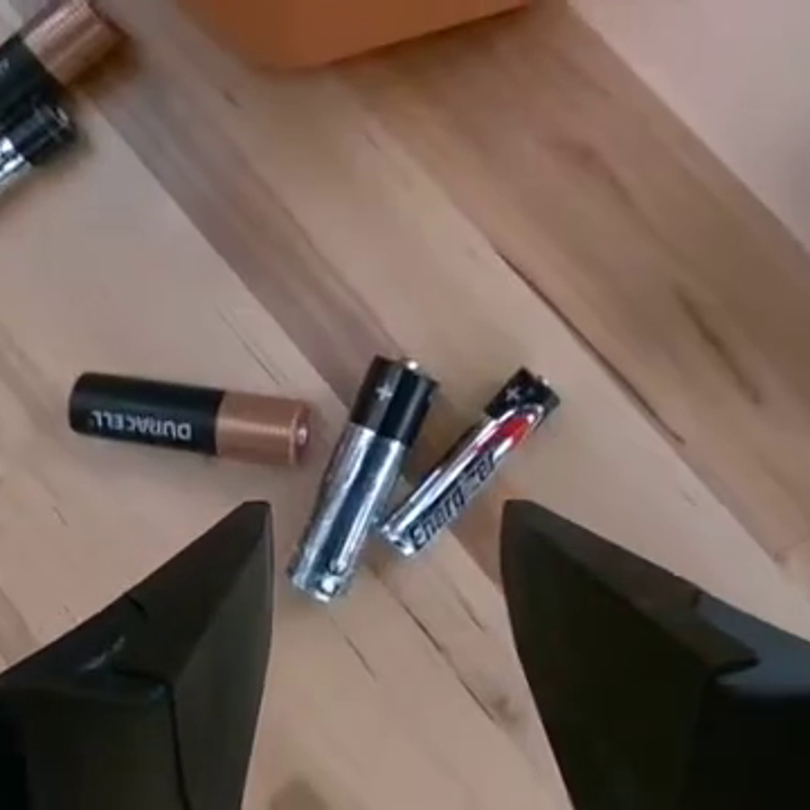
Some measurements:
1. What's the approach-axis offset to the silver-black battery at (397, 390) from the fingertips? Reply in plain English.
Along the tool axis, the silver-black battery at (397, 390) sits beyond the tool tip by 3.8 centimetres.
